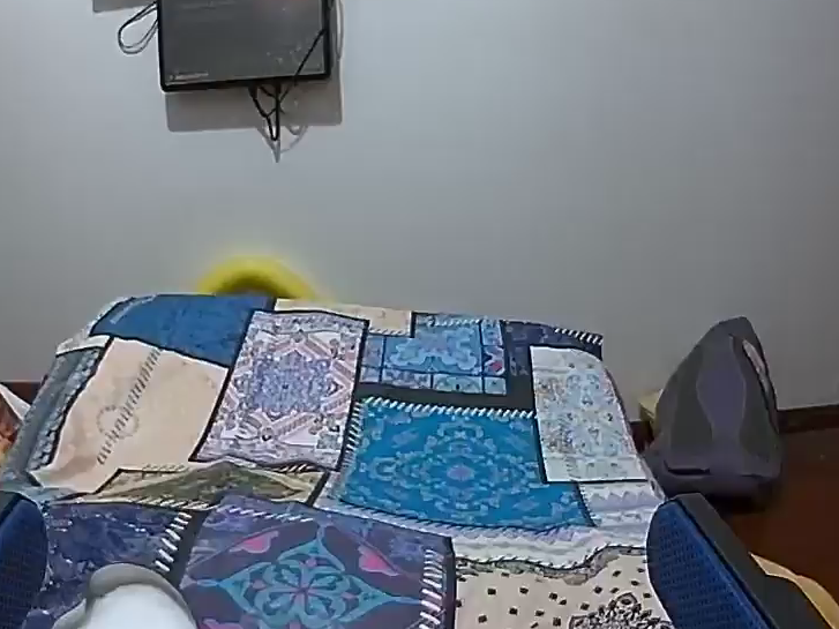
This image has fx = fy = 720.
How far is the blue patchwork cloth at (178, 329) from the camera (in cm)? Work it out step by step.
True size ≈ 22.0 cm
Opposite edges: (94, 331), (246, 329)
Apparent size = √((246 - 94)² + (331 - 329)²) = 152 px
Distance = focal length × true size / apparent size = 720 × 22.0 / 152 = 104.2 cm
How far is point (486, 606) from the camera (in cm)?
45.6
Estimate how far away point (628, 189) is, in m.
1.606
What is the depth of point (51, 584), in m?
0.469
